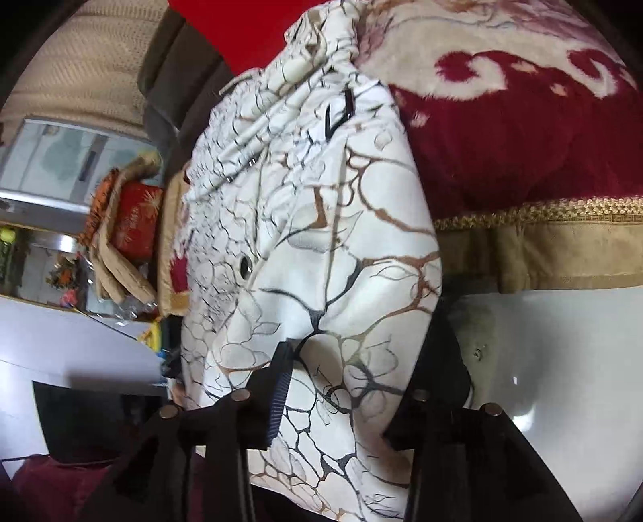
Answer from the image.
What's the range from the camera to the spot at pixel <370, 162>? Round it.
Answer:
~10 cm
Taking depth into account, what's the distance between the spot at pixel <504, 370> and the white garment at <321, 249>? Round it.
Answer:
~42 cm
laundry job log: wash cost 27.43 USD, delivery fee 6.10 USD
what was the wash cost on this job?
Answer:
27.43 USD
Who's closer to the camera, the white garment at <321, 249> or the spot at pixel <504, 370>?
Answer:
the white garment at <321, 249>
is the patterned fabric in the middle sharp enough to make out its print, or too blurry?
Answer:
sharp enough
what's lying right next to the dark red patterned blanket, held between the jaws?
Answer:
a white printed garment
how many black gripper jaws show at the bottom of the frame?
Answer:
two
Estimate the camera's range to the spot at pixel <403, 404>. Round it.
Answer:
~8 cm
